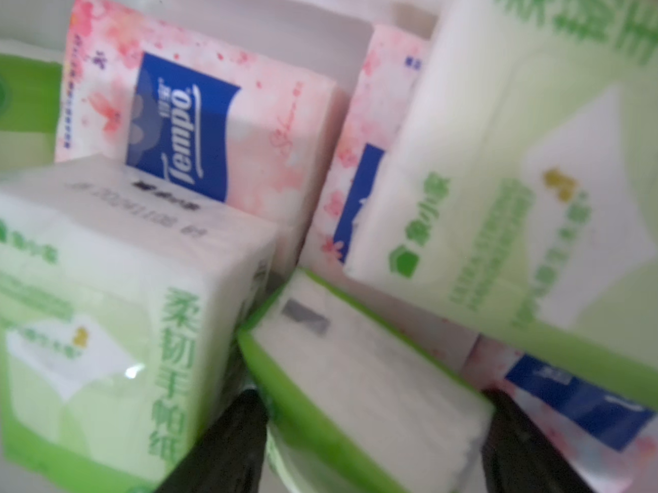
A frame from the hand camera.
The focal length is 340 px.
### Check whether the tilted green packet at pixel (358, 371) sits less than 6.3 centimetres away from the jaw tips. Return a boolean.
True

